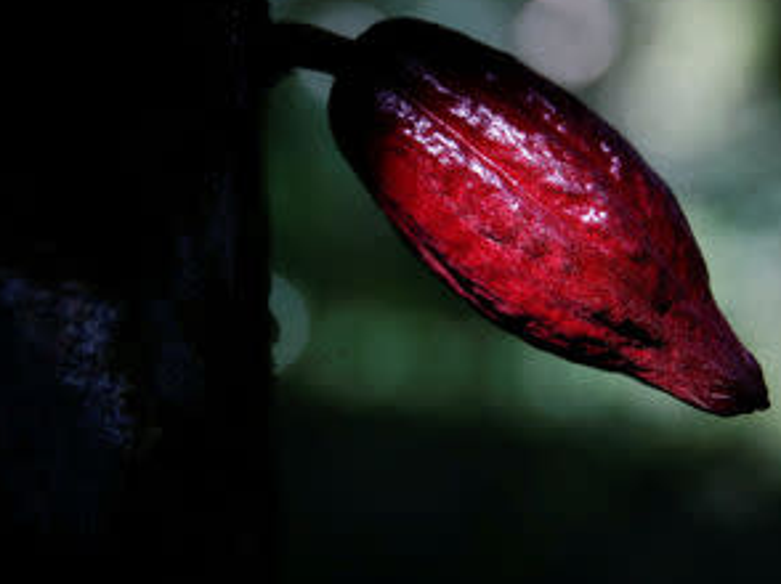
Q: Check the length of the red cocoa pod seen at [537, 211]. Reply in plain English.
A: The maximum extent of the red cocoa pod seen at [537, 211] is roughly 16.3 cm.
Q: Width across the pod stem, please. Reply in plain English.
A: Measured across, the pod stem comes to 1.2 cm.
Q: Determine the physical width of the red cocoa pod seen at [537, 211]. Reply in plain English.
A: A grasp on the red cocoa pod seen at [537, 211] requires a jaw opening of about 6.7 cm.
Q: What's the spatial distance between the red cocoa pod seen at [537, 211] and the pod stem seen at [309, 49]? Reply in plain English.
A: The segment joining the red cocoa pod seen at [537, 211] and the pod stem seen at [309, 49] has a length of 8.4 cm.
Q: Depth to the red cocoa pod seen at [537, 211], please. Reply in plain English.
A: As far as I can tell, the red cocoa pod seen at [537, 211] is 45.3 cm from the camera.
